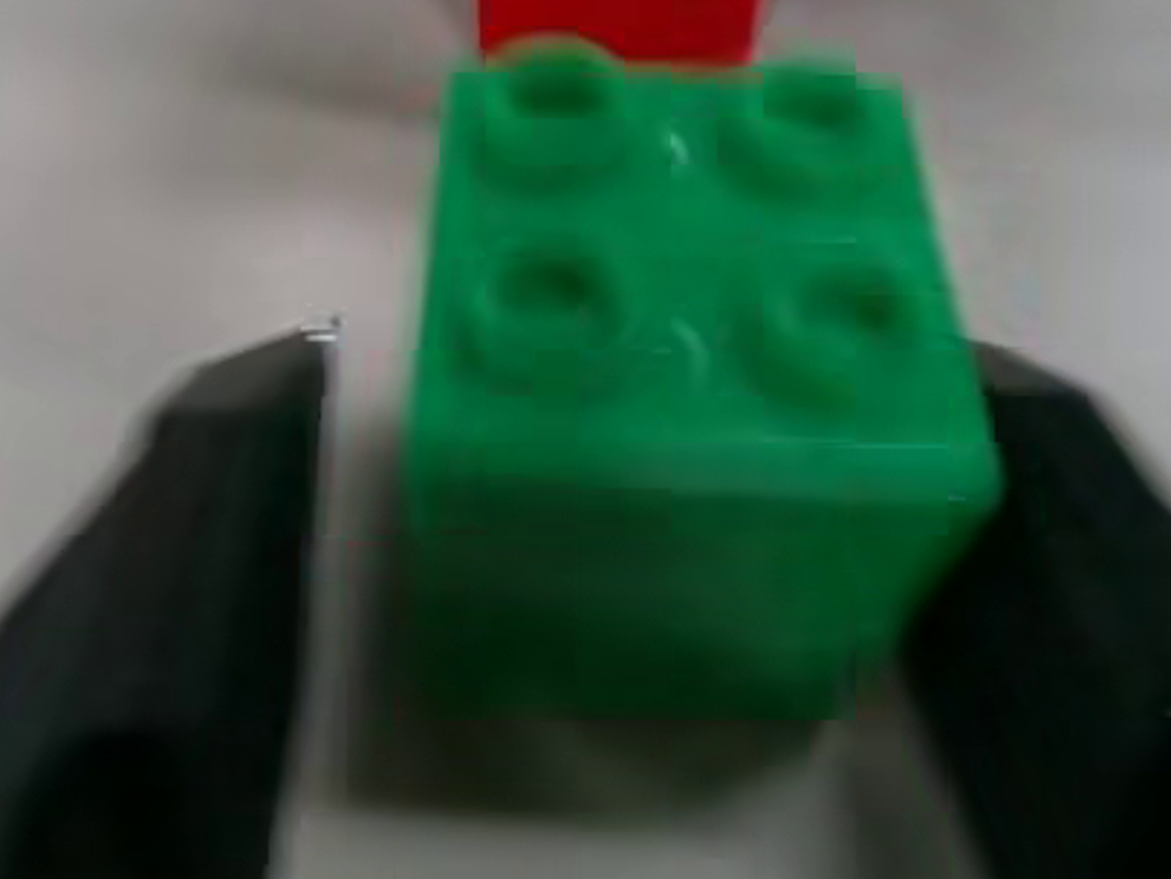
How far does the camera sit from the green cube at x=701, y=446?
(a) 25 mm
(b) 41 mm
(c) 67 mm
(c) 67 mm
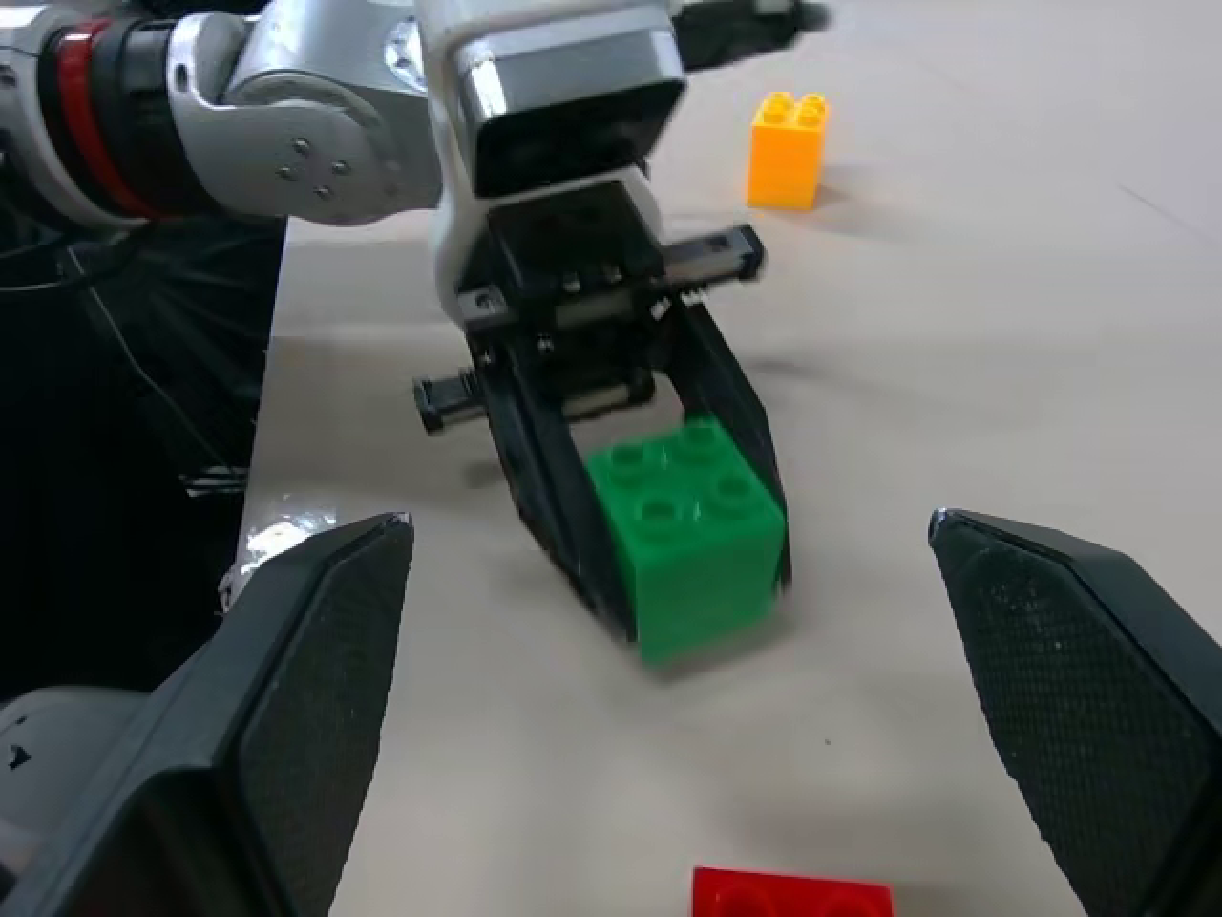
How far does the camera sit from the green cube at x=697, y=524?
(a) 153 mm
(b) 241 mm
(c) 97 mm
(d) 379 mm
(a) 153 mm
